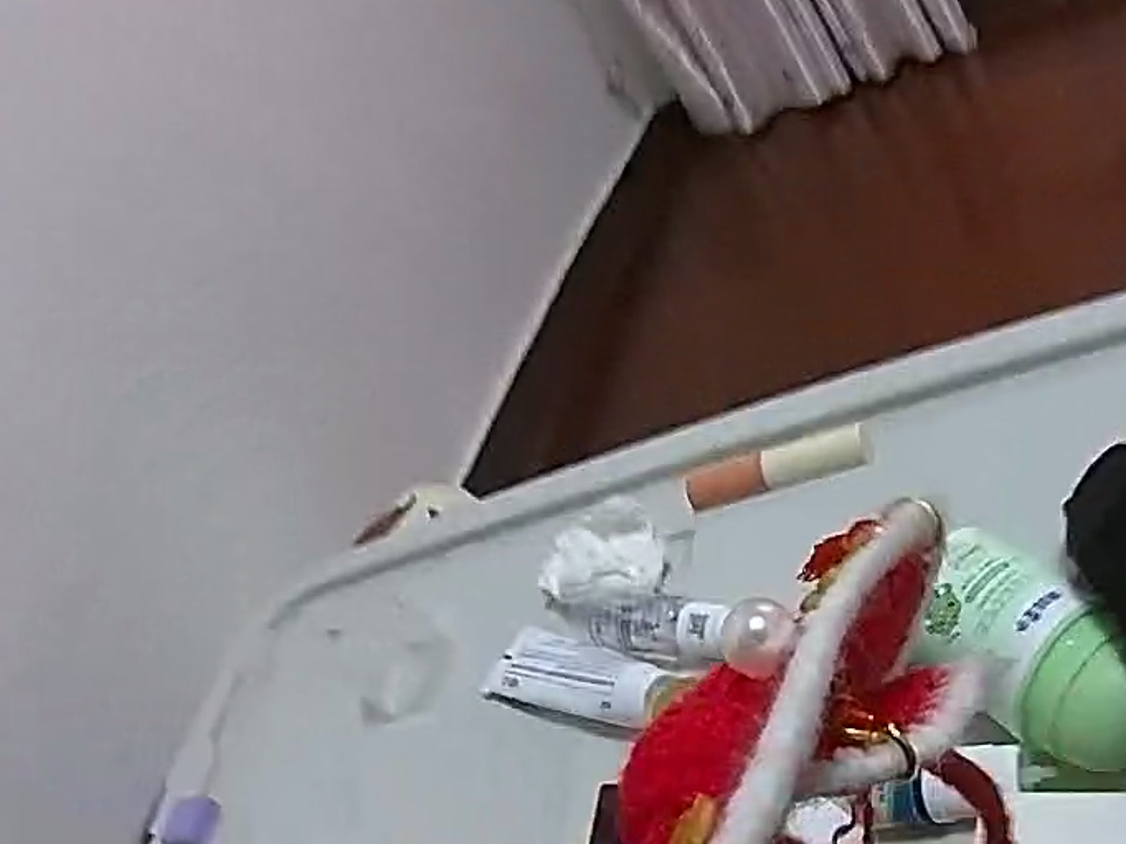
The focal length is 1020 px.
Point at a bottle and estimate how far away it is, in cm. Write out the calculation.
Location: (1004, 608)
Edges: (994, 716), (1087, 601)
Size in the image = sqrt((1087 - 994)^2 + (716 - 601)^2) = 148 px
Real size: about 4.1 cm
Depth = focal length * real size / size in the image = 1020 * 4.1 / 148 = 28.3 cm
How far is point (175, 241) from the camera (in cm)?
89.7
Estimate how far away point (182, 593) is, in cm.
84.9
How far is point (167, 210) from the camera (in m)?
0.894
